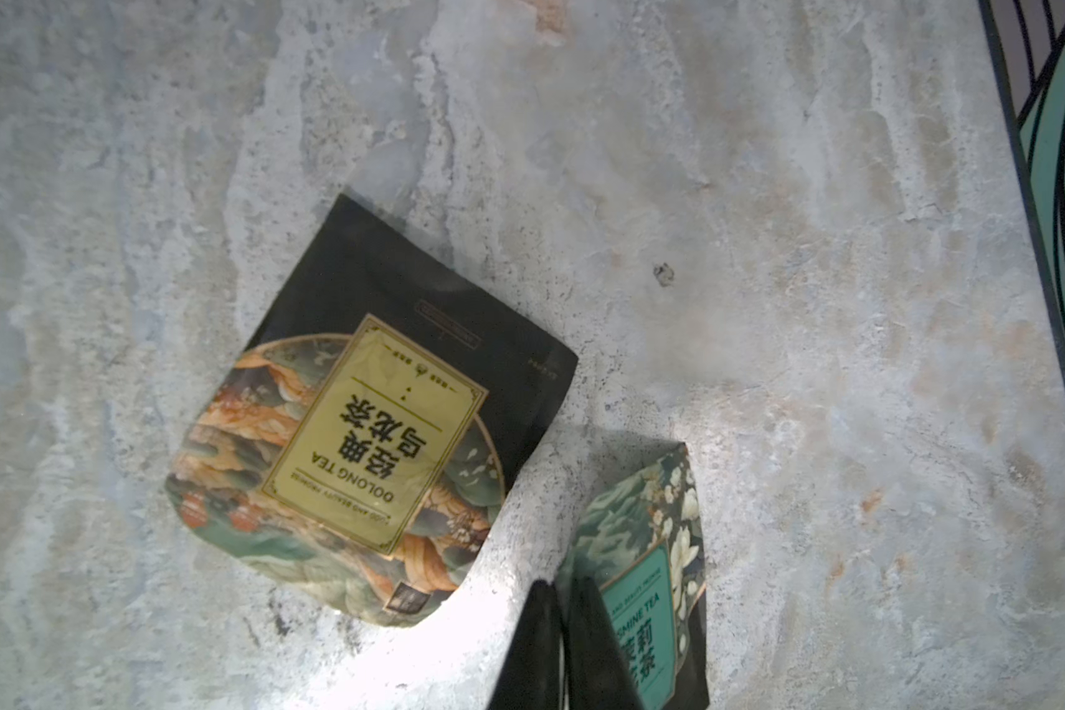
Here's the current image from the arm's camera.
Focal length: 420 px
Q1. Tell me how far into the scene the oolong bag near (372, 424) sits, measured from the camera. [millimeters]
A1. ~111 millimeters

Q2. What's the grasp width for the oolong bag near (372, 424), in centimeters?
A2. ~7.7 centimeters

